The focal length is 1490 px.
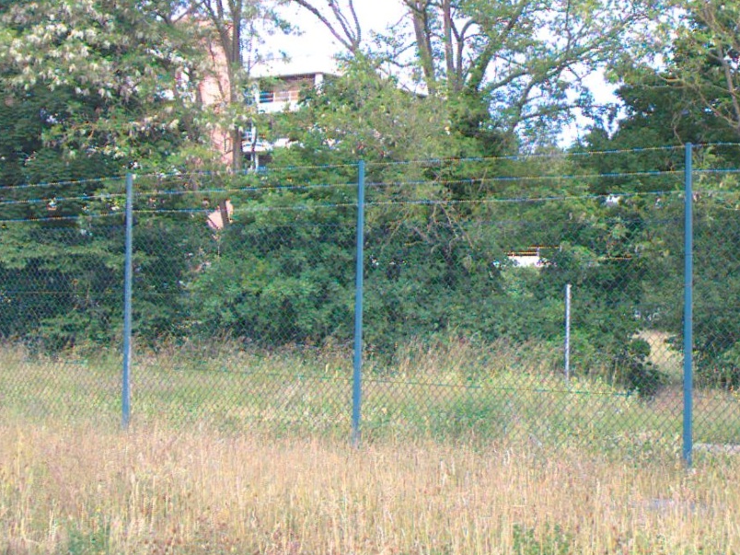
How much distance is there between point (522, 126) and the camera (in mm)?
27419

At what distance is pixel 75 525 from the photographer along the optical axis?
7.86 metres

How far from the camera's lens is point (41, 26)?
28243 mm

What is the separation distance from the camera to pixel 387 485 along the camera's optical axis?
9413 mm

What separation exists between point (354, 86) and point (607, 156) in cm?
497

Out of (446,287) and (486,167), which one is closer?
(486,167)

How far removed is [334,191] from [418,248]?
2284mm

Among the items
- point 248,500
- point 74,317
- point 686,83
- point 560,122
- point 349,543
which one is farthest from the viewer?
point 74,317

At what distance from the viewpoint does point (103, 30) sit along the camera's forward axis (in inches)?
1191

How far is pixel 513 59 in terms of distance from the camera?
2948cm

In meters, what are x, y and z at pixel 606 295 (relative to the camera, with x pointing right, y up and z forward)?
(4.44, -0.33, 27.80)

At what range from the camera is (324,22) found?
2893 centimetres

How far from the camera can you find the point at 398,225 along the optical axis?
2857cm

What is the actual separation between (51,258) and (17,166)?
3.17 metres

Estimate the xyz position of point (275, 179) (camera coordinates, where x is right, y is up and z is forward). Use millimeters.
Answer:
(-1805, 1798, 28505)

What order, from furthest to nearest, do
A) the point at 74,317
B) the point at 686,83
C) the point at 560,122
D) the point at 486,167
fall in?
1. the point at 74,317
2. the point at 560,122
3. the point at 486,167
4. the point at 686,83

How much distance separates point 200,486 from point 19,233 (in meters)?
24.5

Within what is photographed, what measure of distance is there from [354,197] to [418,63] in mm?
3371

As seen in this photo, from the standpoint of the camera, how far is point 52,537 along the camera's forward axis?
776cm

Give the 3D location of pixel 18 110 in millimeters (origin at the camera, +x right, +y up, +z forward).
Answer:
(-7811, 3548, 33397)

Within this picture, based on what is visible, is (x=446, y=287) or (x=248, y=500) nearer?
(x=248, y=500)

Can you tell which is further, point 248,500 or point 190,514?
point 248,500

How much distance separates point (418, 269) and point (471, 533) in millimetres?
21783
